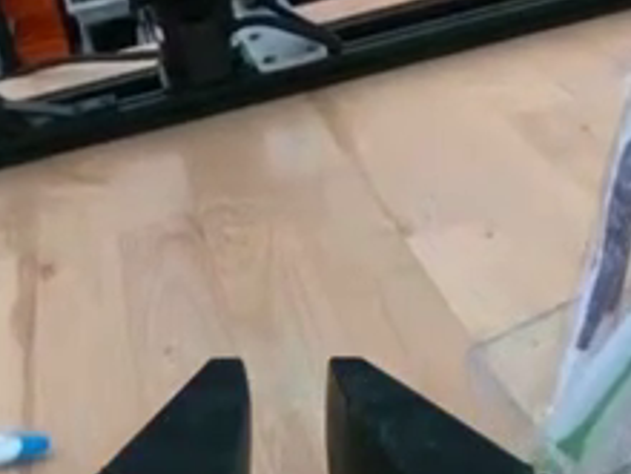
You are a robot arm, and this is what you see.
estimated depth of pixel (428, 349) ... 39.3 cm
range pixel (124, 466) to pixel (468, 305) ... 34.9 cm
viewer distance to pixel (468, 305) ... 41.4 cm
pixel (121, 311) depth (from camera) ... 44.6 cm
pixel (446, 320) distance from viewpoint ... 40.8 cm
